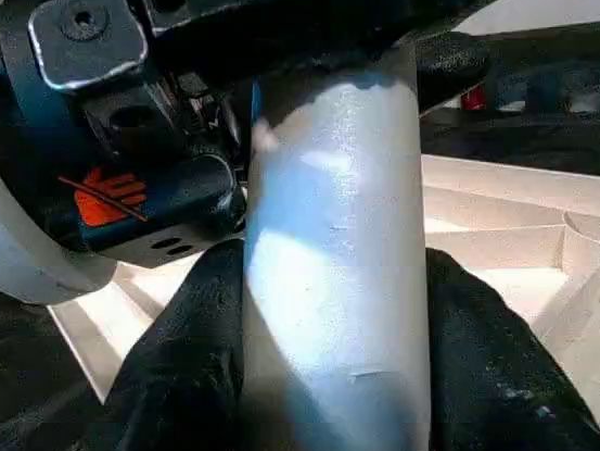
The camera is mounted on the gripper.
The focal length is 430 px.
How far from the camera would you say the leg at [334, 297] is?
approximately 8.1 cm

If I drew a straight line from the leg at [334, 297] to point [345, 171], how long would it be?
approximately 2.5 cm

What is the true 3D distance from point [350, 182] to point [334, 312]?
approximately 2.6 cm

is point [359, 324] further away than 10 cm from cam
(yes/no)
no

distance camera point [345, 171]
approximately 8.7 cm

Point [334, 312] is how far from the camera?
approximately 8.1 cm

